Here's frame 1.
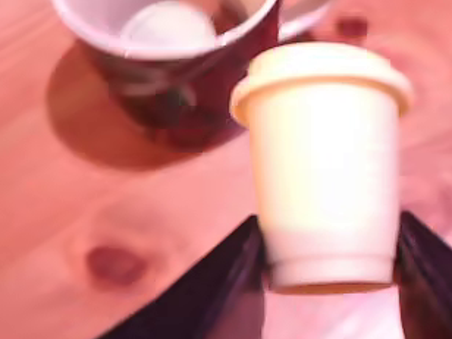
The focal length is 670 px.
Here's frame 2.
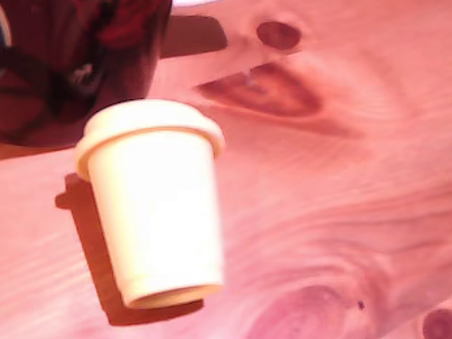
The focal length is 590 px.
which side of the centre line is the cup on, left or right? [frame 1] right
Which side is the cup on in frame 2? left
